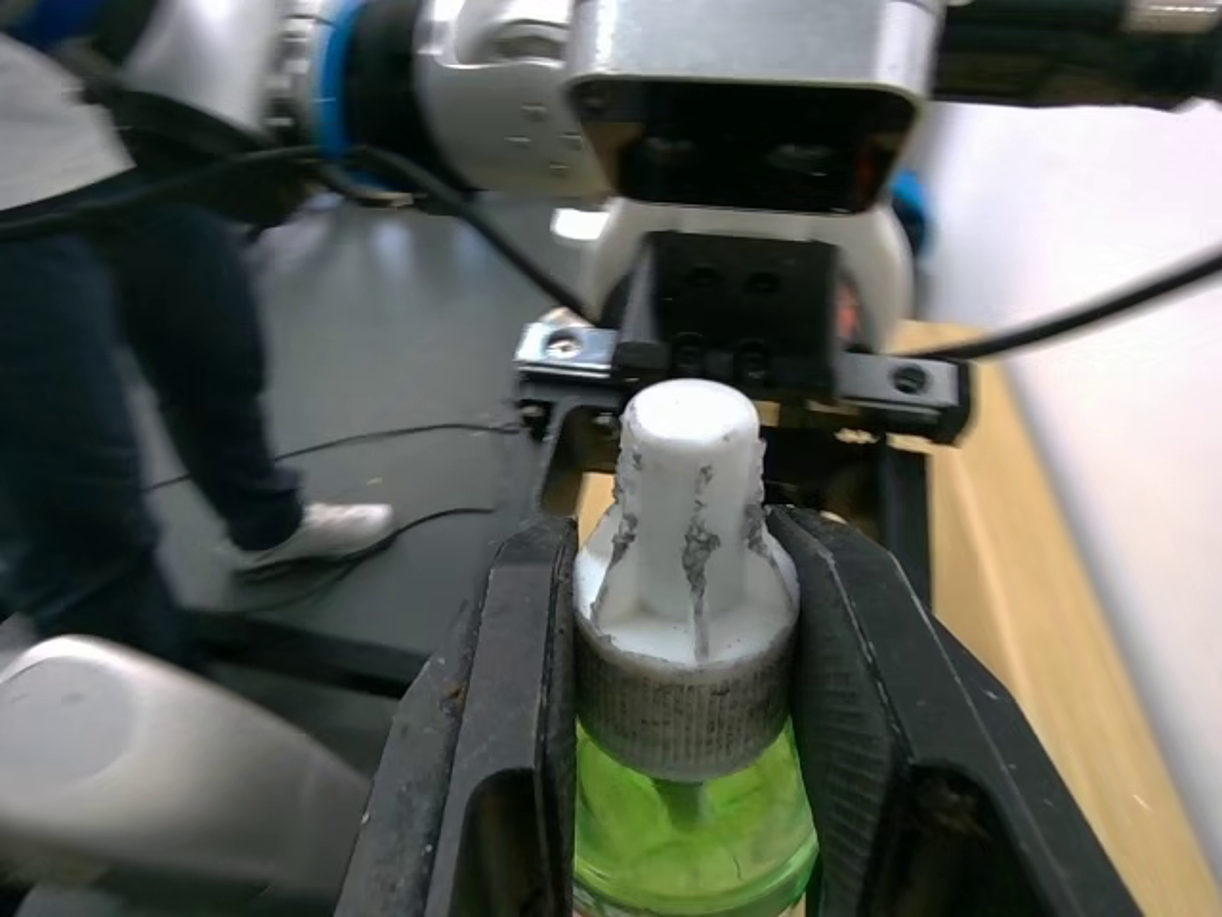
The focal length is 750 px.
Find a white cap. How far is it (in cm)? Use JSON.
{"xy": [684, 587], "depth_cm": 7.7}
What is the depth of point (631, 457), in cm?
7.8
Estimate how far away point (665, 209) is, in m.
0.135
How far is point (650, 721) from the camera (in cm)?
8.0
